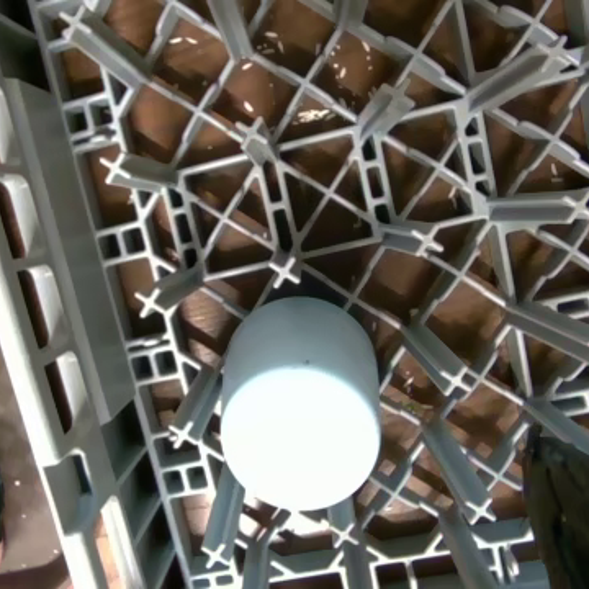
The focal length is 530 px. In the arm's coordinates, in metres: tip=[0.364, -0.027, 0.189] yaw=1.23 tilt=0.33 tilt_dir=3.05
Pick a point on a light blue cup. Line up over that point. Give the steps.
Light blue cup: at (296, 401)
Going straight down, the gripper lands at: (275, 361)
Offset right in the image ≈ 0.008 m
Offset up in the image ≈ -0.013 m
Image right, in the arm's axes = (cos(yaw), sin(yaw)) = (cos(1.23), sin(1.23)) = (0.334, 0.942)
Image up, in the arm's axes = (-sin(yaw), cos(yaw)) = (-0.942, 0.334)
Move = offset right * image right + offset up * image up = 0.008 * (0.334, 0.942) + (-0.013) * (-0.942, 0.334) = (0.015, 0.003) m
New position = tip + move = (0.364, -0.027) + (0.015, 0.003) = (0.379, -0.024) m
Length of the move = sqrt(0.015^2 + 0.003^2) = 0.015 m
Already lined up (within 0.02 m)? 0.015 < 0.02, so yes
